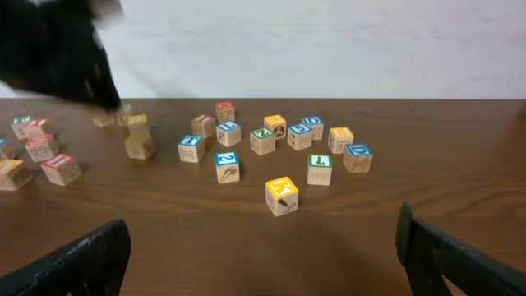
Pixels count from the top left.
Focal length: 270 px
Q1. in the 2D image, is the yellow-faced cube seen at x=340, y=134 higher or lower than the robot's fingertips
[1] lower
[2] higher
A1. [2] higher

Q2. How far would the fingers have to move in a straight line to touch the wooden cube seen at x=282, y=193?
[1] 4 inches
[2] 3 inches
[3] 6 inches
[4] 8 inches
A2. [4] 8 inches

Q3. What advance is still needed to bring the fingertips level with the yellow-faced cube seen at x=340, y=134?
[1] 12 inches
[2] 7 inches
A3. [1] 12 inches

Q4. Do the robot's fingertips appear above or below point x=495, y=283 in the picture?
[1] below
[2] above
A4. [2] above

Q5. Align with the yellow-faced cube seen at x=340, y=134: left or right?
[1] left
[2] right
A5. [2] right

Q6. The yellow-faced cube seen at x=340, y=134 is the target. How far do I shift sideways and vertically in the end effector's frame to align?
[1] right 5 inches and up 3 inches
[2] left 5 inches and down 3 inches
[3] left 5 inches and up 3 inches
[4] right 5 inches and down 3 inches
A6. [4] right 5 inches and down 3 inches

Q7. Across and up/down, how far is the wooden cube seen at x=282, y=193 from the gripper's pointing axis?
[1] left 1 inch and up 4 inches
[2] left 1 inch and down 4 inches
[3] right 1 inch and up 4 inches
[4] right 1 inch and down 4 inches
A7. [4] right 1 inch and down 4 inches

